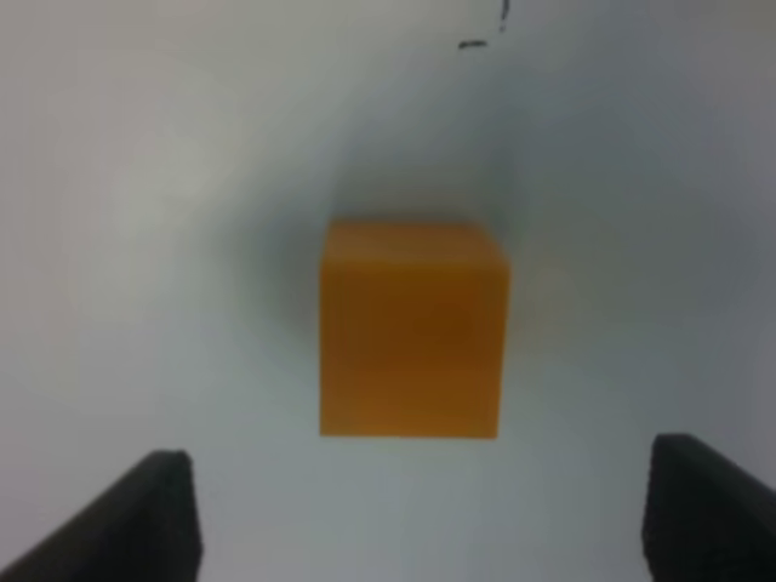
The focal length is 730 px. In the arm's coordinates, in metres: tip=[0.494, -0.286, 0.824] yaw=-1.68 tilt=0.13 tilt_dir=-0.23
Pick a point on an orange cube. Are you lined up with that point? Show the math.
Orange cube: at (414, 294)
Going straight down, the gripper lands at: (404, 399)
Offset right in the image: about 0.001 m
Offset up in the image: about 0.023 m
Image right, in the arm's axes = (cos(yaw), sin(yaw)) = (cos(-1.68), sin(-1.68)) = (-0.109, -0.994)
Image up, in the arm's axes = (-sin(yaw), cos(yaw)) = (0.994, -0.109)
Move = offset right * image right + offset up * image up = 0.001 * (-0.109, -0.994) + 0.023 * (0.994, -0.109) = (0.023, -0.004) m
Goal = tip + move = (0.494, -0.286) + (0.023, -0.004) = (0.517, -0.290) m
Length of the move = sqrt(0.023^2 + (-0.004)^2) = 0.023 m
Lined up (within 0.02 m)? 0.023 >= 0.02, so no
